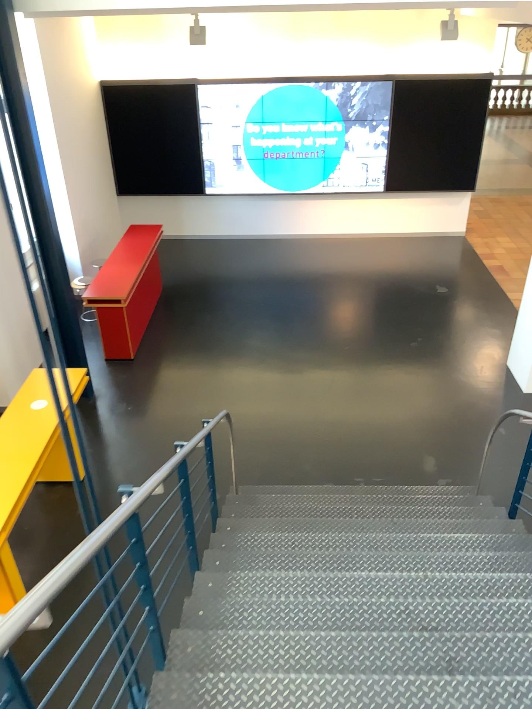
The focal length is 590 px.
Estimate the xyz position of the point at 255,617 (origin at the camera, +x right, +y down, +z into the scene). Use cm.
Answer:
(-5, 125, 272)

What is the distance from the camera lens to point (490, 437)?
184 inches

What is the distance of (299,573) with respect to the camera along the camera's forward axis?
325cm

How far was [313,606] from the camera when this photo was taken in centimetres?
284

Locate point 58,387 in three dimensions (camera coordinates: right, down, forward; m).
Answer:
(-0.57, 0.11, 1.63)

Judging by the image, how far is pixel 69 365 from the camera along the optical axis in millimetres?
1610

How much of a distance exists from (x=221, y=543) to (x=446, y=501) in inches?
75.3

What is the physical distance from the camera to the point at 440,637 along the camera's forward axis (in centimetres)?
255

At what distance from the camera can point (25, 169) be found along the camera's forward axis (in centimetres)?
139

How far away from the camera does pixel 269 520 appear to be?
4.19 meters

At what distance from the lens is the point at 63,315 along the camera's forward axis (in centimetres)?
157

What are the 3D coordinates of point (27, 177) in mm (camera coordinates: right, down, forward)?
(-564, -404, 1405)

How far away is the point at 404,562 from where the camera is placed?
3393mm

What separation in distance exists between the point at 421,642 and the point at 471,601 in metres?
0.52
